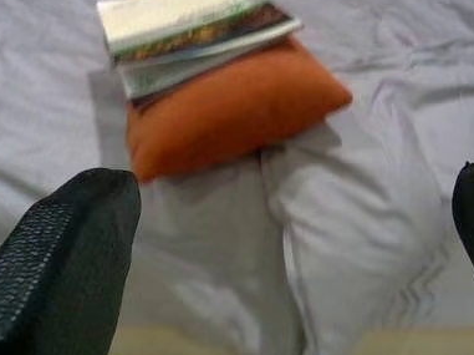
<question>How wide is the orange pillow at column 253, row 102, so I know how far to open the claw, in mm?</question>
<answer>The span of the orange pillow at column 253, row 102 from edge to edge is 93 mm.</answer>
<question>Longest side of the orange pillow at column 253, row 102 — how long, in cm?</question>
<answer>The maximum extent of the orange pillow at column 253, row 102 is roughly 21.4 cm.</answer>
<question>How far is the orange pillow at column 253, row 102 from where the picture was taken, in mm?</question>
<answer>Measured from the camera, the orange pillow at column 253, row 102 is 505 mm away.</answer>
